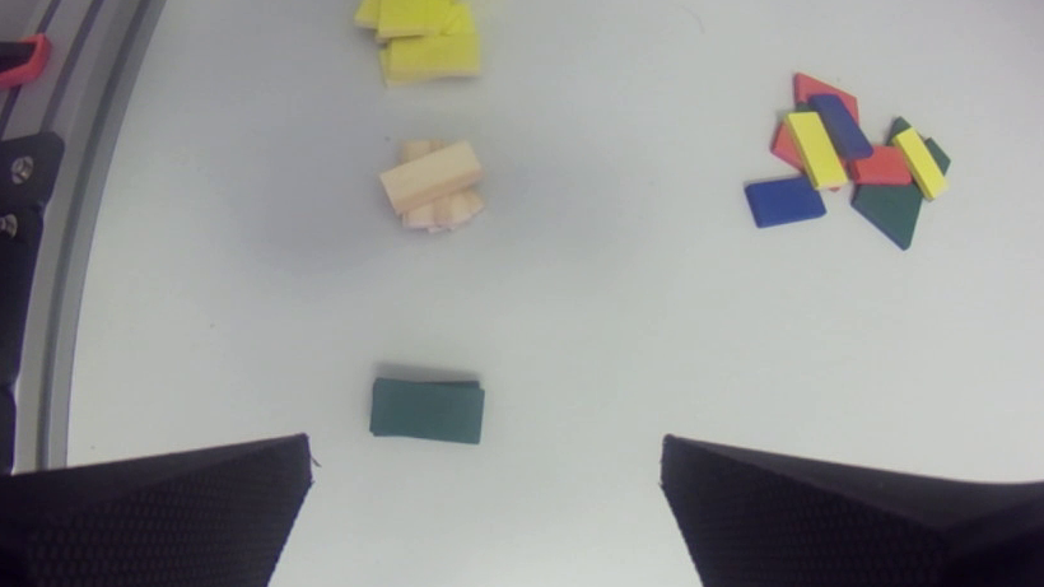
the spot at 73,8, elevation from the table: 0.039 m.
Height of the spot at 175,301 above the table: 0.000 m.
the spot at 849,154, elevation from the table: 0.018 m.
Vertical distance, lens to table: 0.231 m.
